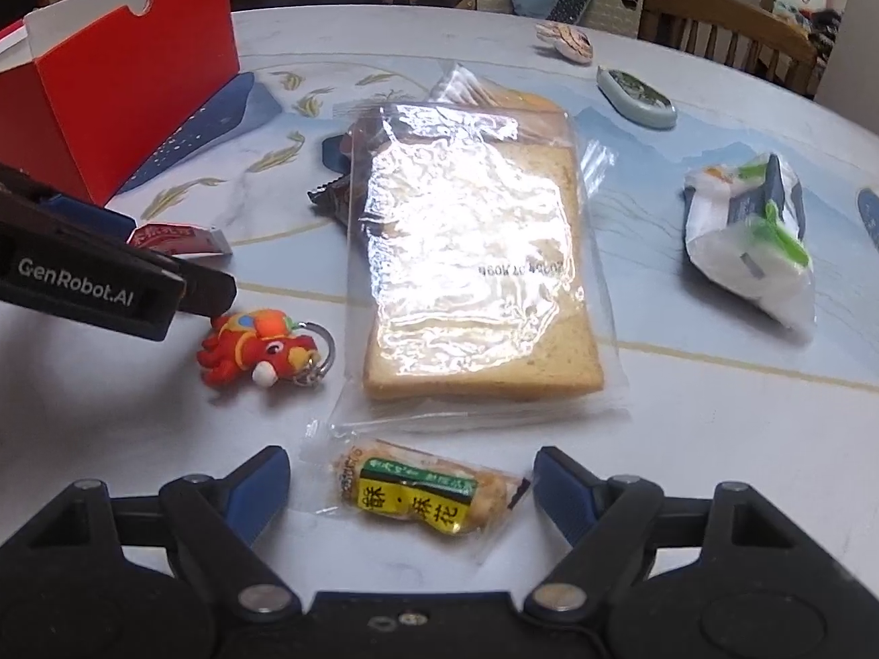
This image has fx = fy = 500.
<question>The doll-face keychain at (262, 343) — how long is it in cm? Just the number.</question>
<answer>5.3</answer>
